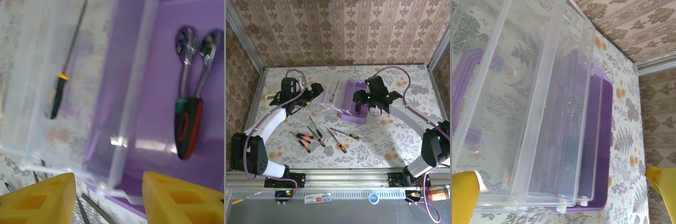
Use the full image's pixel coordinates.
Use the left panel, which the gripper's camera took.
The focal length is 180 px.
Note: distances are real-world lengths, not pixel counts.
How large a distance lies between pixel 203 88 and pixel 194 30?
0.074 meters

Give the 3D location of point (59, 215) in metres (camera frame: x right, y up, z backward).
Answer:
(-0.019, -0.038, -0.066)

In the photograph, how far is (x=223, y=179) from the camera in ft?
0.667

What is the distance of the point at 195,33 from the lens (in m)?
0.231

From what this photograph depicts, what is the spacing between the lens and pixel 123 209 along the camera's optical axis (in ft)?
0.860

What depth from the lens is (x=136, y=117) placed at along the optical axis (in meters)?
0.264

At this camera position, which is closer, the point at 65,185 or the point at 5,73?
the point at 65,185

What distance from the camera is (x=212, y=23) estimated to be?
0.223 meters

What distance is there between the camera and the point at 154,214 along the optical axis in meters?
0.075

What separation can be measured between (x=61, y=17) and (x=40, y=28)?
6.7 cm

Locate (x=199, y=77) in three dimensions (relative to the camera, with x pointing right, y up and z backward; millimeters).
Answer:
(107, 43, -226)

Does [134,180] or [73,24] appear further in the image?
[73,24]

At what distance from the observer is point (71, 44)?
13.68 inches

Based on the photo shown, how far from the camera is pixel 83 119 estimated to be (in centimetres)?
31.6

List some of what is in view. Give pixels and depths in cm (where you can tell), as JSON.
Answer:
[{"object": "red-handled pliers", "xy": [188, 125], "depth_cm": 19.5}, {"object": "wall", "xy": [117, 153]}]

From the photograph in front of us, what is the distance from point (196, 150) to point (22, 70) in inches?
15.90

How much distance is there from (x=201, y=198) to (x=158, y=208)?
16 millimetres

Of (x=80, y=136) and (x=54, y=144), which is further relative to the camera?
(x=54, y=144)
